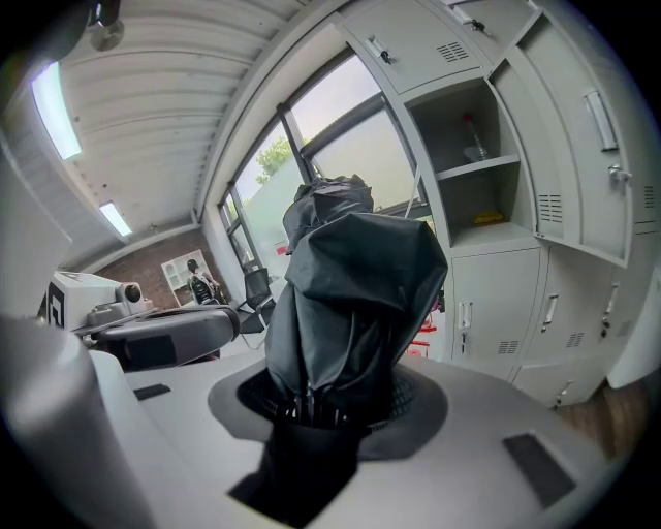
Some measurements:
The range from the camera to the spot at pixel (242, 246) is 2.85m.
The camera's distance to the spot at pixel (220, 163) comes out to 1.76m.
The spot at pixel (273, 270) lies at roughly 1.31m from the camera.
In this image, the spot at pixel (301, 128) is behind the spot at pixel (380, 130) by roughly 0.33m.
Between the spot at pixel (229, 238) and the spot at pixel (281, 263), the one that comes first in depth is the spot at pixel (281, 263).
